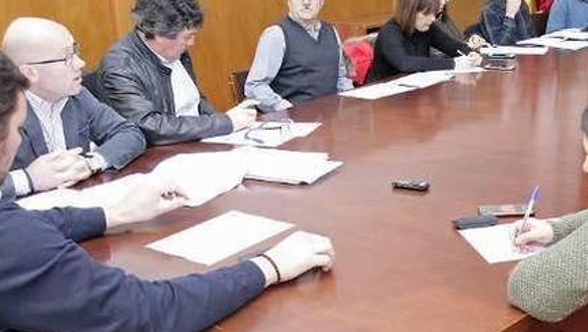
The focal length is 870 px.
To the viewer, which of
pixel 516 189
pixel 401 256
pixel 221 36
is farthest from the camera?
pixel 221 36

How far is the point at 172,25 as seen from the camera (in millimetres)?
3125

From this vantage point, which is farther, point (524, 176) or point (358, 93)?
point (358, 93)

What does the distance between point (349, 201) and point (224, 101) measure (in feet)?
13.5

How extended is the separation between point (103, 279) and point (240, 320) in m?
0.27

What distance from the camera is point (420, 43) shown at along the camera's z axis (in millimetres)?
4515

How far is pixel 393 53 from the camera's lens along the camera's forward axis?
427 centimetres

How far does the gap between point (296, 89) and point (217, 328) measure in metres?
2.54

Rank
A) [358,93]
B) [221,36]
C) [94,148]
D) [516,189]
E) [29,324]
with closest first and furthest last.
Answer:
[29,324] → [516,189] → [94,148] → [358,93] → [221,36]

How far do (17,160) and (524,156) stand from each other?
145 centimetres

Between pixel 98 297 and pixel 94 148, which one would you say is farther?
pixel 94 148

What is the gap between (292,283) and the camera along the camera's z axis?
1.75m

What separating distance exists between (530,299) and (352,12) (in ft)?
18.4

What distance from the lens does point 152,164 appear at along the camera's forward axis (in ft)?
8.86

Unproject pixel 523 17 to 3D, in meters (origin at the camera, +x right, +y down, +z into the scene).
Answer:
(1.47, -0.96, 5.54)

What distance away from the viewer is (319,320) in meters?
1.58

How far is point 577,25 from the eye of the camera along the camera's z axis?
5.85 meters

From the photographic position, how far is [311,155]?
104 inches

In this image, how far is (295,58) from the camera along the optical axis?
400 cm

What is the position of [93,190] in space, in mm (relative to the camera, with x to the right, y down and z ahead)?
(-514, 66, 2364)

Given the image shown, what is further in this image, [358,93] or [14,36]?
[358,93]

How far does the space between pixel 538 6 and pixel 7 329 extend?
26.5 feet

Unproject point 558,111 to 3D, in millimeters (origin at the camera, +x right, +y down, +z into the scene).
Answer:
(983, -206, 3177)
